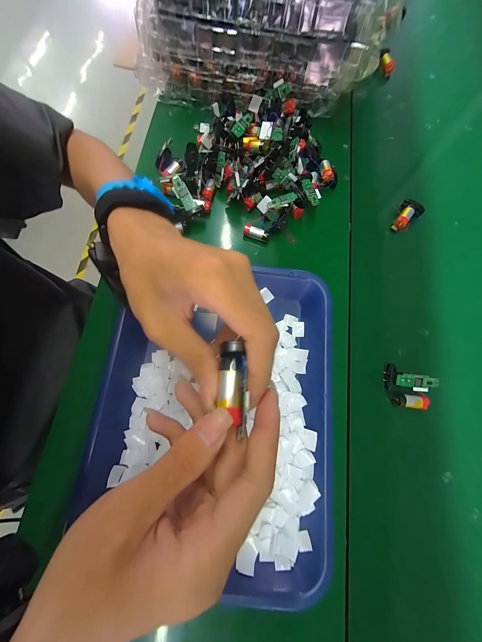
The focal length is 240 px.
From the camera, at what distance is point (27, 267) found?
0.844 feet

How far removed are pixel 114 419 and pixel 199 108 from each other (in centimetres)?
50.0

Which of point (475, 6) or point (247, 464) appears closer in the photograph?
point (247, 464)

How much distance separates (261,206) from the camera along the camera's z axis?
33.4cm

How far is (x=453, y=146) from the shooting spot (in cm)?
66.2

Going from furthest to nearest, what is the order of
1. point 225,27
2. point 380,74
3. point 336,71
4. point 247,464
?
point 380,74 → point 336,71 → point 225,27 → point 247,464

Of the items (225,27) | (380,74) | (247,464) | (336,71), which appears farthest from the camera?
(380,74)

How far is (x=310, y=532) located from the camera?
0.24 m

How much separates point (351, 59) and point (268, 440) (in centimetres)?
49.2

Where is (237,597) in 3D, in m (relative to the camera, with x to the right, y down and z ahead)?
(-0.003, 0.249, 0.212)

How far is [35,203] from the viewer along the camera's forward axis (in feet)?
0.84

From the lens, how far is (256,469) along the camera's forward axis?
4.47 inches

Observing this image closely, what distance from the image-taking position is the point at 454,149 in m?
0.66

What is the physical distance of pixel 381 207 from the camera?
73.6 cm

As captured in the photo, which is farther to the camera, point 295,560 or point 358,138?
point 358,138

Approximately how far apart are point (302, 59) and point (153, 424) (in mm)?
498

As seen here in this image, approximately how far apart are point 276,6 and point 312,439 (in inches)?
20.57

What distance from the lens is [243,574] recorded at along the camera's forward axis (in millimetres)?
224

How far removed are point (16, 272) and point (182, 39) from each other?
0.38 metres

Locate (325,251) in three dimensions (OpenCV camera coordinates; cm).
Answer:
(18.2, -14.8, 50.3)

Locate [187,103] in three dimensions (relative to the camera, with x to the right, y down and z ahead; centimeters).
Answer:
(-9.1, -37.1, 40.1)

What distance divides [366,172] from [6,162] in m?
0.76

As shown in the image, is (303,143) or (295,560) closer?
(295,560)
